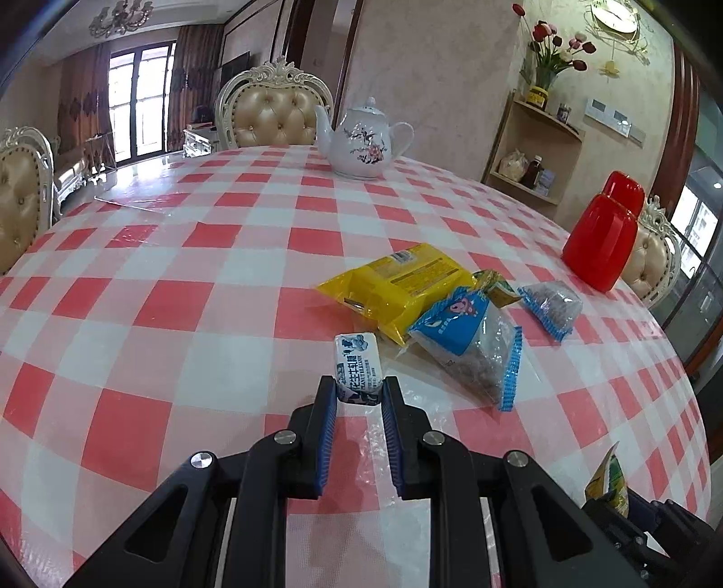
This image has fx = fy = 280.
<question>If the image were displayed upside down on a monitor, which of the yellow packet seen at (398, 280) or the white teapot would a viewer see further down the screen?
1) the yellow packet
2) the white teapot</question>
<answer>2</answer>
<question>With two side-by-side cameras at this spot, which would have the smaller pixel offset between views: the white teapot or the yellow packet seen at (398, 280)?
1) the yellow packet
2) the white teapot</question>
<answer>2</answer>
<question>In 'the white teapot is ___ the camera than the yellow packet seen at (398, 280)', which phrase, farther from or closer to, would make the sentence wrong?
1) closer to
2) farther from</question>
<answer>1</answer>
